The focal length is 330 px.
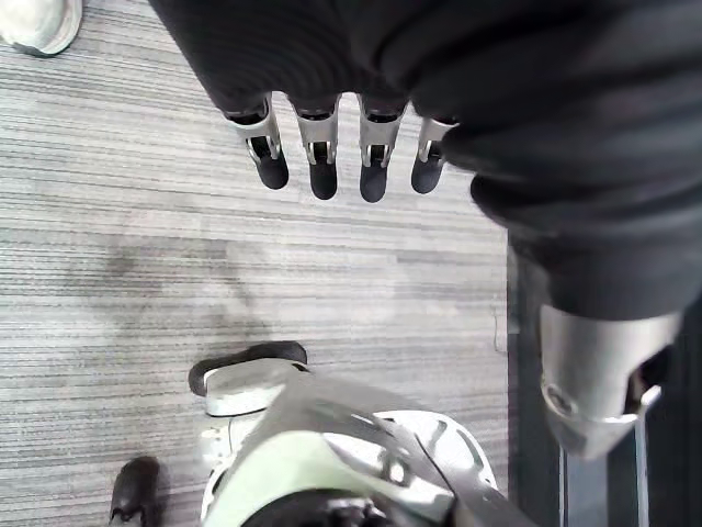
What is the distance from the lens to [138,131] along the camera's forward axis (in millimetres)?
527

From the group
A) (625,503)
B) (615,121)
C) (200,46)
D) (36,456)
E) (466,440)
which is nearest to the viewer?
(615,121)

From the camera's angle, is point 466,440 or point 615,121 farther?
point 466,440

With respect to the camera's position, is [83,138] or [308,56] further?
[83,138]

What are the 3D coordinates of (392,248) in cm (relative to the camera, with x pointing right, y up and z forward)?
(6.1, 4.9, 64.8)

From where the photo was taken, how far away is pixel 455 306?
0.680 metres

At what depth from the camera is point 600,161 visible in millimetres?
54

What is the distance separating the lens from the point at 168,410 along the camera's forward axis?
521mm

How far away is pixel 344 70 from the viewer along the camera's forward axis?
0.256ft

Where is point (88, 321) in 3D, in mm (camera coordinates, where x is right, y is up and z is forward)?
(-407, -71, 497)

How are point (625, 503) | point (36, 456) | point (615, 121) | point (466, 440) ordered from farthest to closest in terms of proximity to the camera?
point (625, 503) > point (36, 456) > point (466, 440) > point (615, 121)

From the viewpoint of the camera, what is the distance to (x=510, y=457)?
0.703 m

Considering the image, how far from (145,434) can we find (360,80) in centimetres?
61.4

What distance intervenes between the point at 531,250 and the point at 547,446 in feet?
2.283

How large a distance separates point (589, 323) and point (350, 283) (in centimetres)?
54.9

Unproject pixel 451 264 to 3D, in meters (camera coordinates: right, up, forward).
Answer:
(0.186, 0.020, 0.684)

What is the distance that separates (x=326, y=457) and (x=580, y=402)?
9.9cm

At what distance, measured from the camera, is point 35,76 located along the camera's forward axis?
19.16 inches

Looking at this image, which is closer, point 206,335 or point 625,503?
point 206,335

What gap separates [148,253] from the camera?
0.524m

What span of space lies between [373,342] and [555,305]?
562 millimetres

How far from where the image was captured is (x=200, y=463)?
1.741ft

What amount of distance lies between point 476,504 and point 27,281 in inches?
24.92
